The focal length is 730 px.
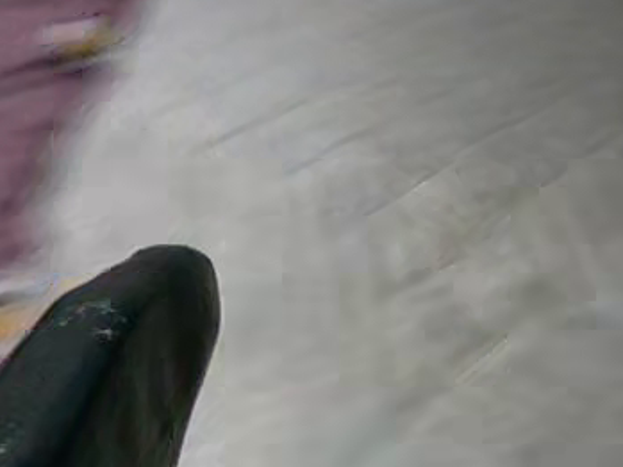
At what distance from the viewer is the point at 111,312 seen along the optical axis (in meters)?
0.078

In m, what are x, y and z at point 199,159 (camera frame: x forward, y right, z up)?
(0.774, -0.113, 0.076)

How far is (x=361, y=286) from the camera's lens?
631 mm

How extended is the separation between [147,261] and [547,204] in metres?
0.698

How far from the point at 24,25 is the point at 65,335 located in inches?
36.53

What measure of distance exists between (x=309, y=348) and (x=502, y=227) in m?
0.249

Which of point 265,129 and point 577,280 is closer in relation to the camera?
point 577,280

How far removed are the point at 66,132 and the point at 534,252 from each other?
1.615 feet

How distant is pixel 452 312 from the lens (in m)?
0.608

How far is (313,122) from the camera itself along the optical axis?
841 mm

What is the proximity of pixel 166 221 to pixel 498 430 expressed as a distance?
13.85 inches

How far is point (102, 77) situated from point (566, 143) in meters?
0.552

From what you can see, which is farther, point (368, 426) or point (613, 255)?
point (613, 255)

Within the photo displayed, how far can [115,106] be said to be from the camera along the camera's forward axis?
0.846 meters

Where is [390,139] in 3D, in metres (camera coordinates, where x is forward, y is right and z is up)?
(0.823, 0.090, 0.105)

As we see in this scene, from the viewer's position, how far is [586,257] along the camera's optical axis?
2.204 ft

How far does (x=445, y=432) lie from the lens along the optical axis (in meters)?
0.511

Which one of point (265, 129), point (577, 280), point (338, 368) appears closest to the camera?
point (338, 368)

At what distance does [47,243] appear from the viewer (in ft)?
2.161

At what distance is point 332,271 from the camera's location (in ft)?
2.108

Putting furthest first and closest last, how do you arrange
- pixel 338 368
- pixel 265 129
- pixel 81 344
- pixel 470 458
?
1. pixel 265 129
2. pixel 338 368
3. pixel 470 458
4. pixel 81 344

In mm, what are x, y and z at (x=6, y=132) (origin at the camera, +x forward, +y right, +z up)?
(744, -290, 96)
